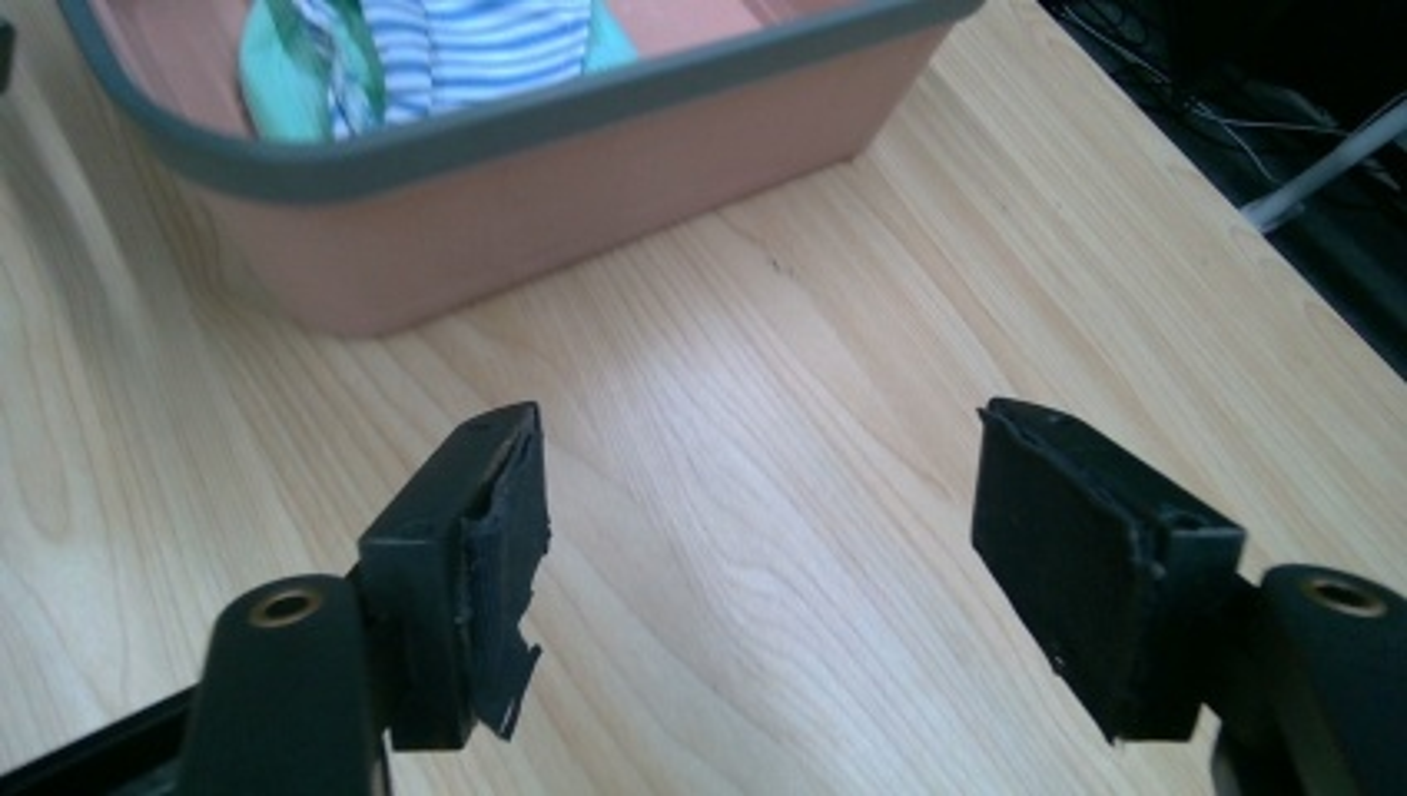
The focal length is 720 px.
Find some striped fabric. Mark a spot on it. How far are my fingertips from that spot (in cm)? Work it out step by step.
Where the fingertips would meet: at (759, 439), depth ≈ 11.2 cm
Striped fabric: at (472, 51), depth ≈ 24.6 cm
Forward = object depth − fingertip depth = 24.6 − 11.2 = 13.4 cm
Right of the fingertips ≈ -8.7 cm
Down from the fingertips ≈ -12.5 cm
Straight-line distance = √(forward² + right² + down²) = √(13.4² + (-8.7)² + (-12.5)²) = 20.3 cm
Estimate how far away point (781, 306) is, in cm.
26.7
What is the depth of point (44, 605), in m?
0.18
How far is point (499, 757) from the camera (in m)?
0.18
